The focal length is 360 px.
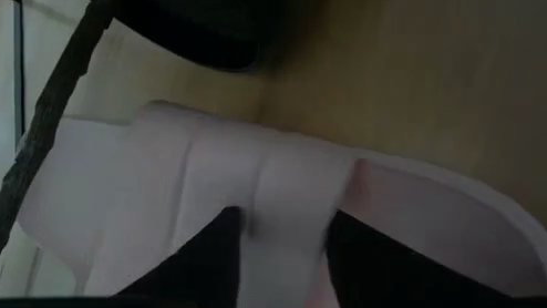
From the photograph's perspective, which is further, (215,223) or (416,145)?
(416,145)

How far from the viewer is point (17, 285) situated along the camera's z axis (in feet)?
0.770

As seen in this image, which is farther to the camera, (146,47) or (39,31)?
(39,31)

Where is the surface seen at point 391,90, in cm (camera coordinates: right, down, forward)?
(4.4, -2.4, 14.0)

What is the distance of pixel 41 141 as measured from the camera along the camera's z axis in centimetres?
12.8

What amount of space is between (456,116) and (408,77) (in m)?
0.023

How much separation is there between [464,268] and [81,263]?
0.189 meters

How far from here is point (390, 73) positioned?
0.141 meters

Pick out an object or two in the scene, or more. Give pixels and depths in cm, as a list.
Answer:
- pink slide (270, 203): 11.4 cm

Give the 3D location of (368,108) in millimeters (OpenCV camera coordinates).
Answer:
(36, -18, 142)

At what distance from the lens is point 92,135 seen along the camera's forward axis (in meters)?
0.211

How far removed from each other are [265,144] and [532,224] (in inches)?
3.32

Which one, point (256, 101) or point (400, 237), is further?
point (256, 101)

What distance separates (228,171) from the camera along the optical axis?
0.124 meters

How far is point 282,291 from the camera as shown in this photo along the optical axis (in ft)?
0.381

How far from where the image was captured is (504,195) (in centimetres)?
11.6

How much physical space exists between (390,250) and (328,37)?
4.18 inches

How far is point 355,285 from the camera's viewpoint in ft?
0.269
